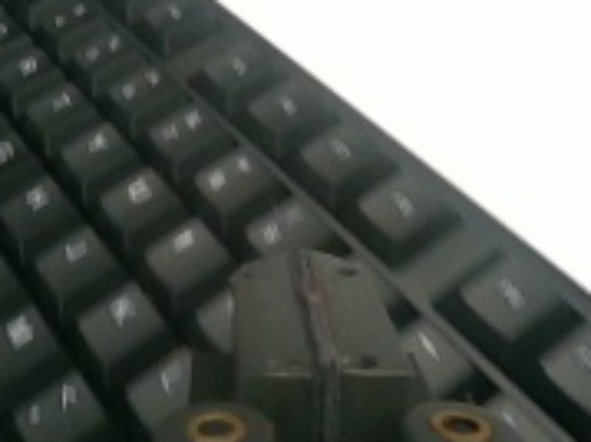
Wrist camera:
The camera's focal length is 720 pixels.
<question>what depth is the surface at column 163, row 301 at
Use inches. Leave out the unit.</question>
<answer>5.6</answer>
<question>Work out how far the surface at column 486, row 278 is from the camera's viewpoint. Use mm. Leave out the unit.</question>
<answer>138</answer>
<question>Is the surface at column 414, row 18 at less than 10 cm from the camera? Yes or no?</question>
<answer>no</answer>
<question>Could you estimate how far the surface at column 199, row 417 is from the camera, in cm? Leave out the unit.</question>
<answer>7.0</answer>
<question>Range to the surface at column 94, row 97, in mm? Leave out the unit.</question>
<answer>180</answer>
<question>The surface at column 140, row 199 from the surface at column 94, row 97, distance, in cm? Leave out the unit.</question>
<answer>4.1</answer>
